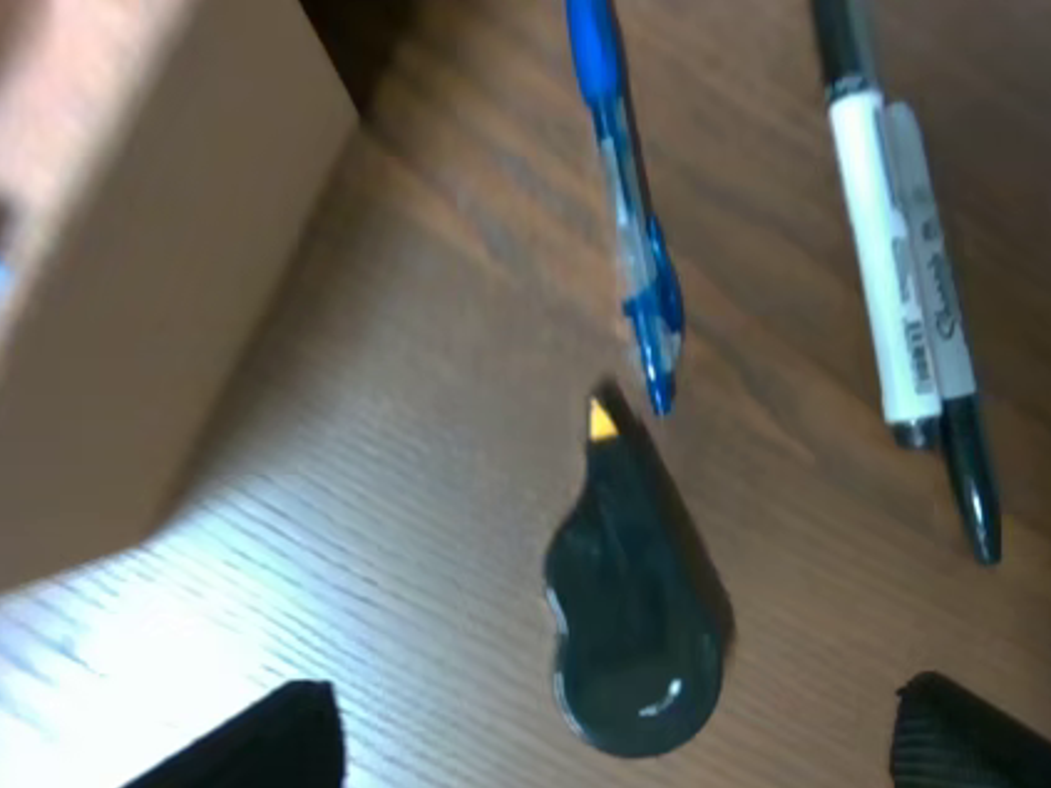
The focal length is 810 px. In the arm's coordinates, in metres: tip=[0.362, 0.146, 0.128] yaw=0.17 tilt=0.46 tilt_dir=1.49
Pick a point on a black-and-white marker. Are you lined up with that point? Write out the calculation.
Black-and-white marker: at (908, 272)
Spot straight below the gripper: (555, 580)
Error right in the image ≈ 0.098 m
Error up in the image ≈ 0.084 m
Image right, in the arm's axes = (cos(yaw), sin(yaw)) = (cos(0.17), sin(0.17)) = (0.986, 0.169)
Image up, in the arm's axes = (-sin(yaw), cos(yaw)) = (-0.169, 0.986)
Move = error right × image right + error up × image up = 0.098 × (0.986, 0.169) + 0.084 × (-0.169, 0.986) = (0.082, 0.099) m
Target = tip + move = (0.362, 0.146) + (0.082, 0.099) = (0.444, 0.245) m
Length of the move = √(0.082² + 0.099²) = 0.129 m
Lined up (within 0.02 m)? 0.129 ≥ 0.02, so no
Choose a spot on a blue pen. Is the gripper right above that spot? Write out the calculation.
Blue pen: at (622, 210)
Spot straight below the gripper: (555, 580)
Error right in the image ≈ 0.019 m
Error up in the image ≈ 0.103 m
Image right, in the arm's axes = (cos(yaw), sin(yaw)) = (cos(0.17), sin(0.17)) = (0.986, 0.169)
Image up, in the arm's axes = (-sin(yaw), cos(yaw)) = (-0.169, 0.986)
Move = error right × image right + error up × image up = 0.019 × (0.986, 0.169) + 0.103 × (-0.169, 0.986) = (0.001, 0.105) m
Target = tip + move = (0.362, 0.146) + (0.001, 0.105) = (0.363, 0.251) m
Length of the move = √(0.001² + 0.105²) = 0.105 m
Lined up (within 0.02 m)? 0.105 ≥ 0.02, so no
